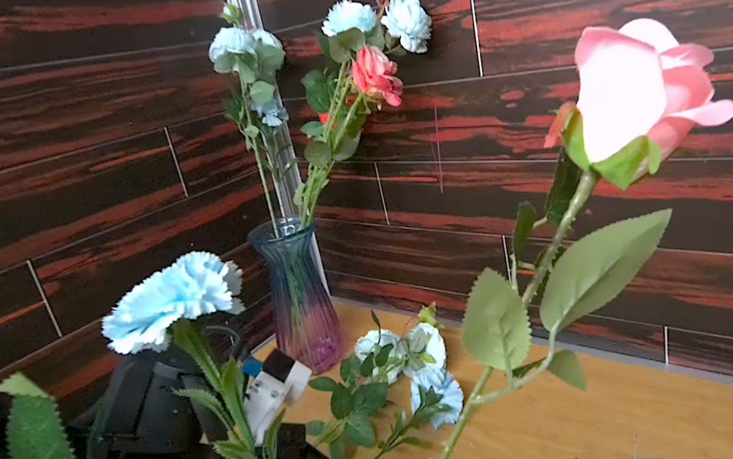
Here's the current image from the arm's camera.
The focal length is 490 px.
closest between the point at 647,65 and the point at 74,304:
point at 647,65
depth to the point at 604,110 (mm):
187
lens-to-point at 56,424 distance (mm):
200
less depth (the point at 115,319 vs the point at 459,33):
point at 115,319
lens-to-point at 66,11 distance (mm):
731
